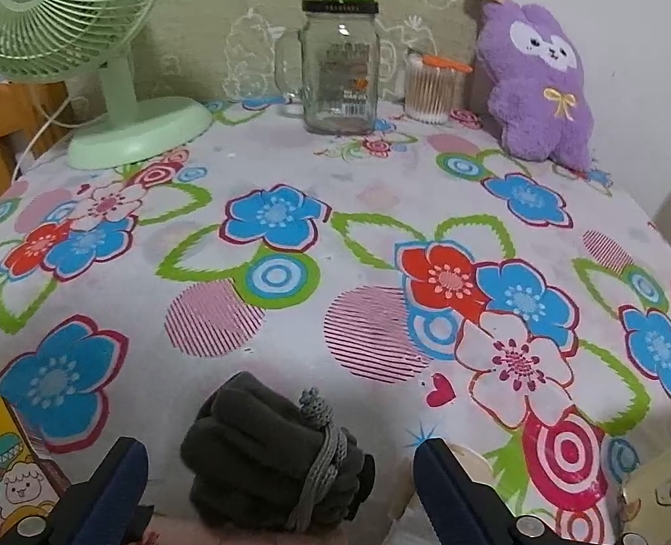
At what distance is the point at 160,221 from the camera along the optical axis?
0.27 metres

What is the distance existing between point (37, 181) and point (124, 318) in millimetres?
280

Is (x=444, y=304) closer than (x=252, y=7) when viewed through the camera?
Yes

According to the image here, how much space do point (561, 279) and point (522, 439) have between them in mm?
131

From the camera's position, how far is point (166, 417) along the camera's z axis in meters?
0.16

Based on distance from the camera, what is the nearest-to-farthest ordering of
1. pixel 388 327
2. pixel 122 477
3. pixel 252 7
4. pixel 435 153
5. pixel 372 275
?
pixel 122 477, pixel 388 327, pixel 372 275, pixel 435 153, pixel 252 7

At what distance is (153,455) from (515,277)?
22.9 cm

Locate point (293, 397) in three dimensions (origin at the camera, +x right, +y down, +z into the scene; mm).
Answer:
(-18, 55, 171)

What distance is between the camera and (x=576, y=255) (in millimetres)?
269

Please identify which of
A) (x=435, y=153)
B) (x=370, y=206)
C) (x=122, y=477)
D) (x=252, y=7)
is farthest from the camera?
(x=252, y=7)

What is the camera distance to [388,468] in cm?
14.8

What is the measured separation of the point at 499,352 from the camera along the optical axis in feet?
0.65

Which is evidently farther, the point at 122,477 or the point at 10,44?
the point at 10,44

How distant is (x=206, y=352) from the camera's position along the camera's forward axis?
187mm

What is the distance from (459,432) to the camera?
0.16 meters

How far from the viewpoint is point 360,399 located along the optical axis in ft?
0.57

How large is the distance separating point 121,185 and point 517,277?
0.32 meters

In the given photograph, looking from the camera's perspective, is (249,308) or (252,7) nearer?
(249,308)

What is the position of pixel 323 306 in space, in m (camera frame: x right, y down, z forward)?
(-0.006, 0.018, 0.213)

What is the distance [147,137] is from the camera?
1.187 ft

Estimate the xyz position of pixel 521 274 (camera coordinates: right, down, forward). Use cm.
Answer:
(12.2, -0.3, 24.6)

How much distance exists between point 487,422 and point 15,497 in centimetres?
19.0

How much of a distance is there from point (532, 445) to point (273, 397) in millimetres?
123
